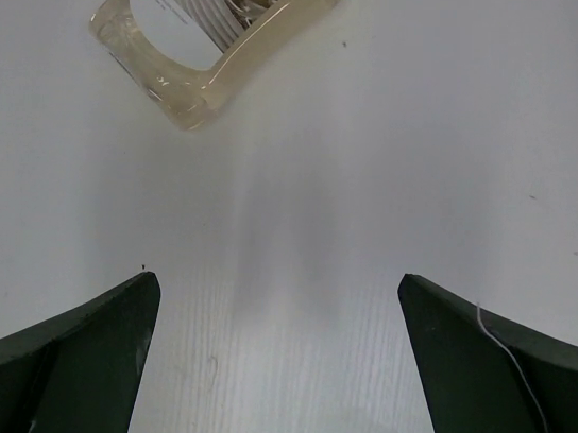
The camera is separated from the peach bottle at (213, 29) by 23.8 centimeters.
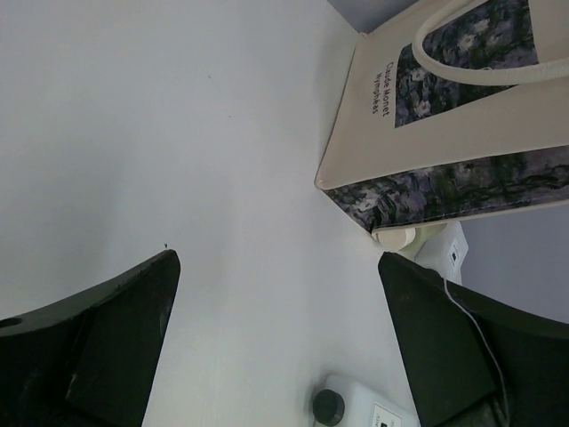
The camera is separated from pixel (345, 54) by 58.9 centimeters.
